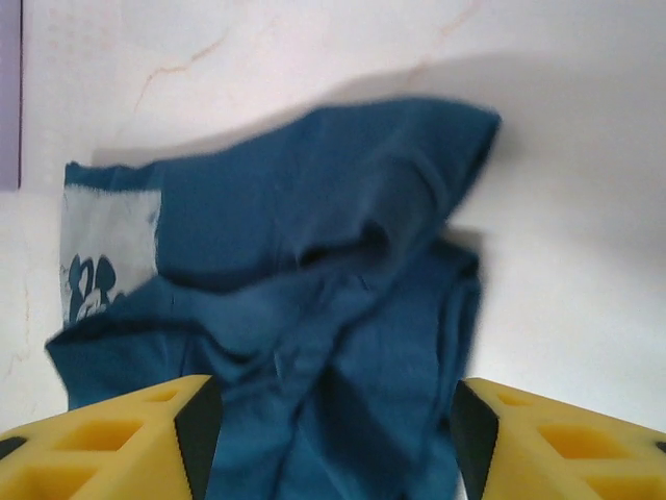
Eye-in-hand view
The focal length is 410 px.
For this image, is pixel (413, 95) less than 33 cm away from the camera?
yes
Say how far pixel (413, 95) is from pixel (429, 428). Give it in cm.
12.7 cm
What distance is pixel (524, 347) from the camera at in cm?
13.9 cm
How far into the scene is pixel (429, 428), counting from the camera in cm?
15.2 cm
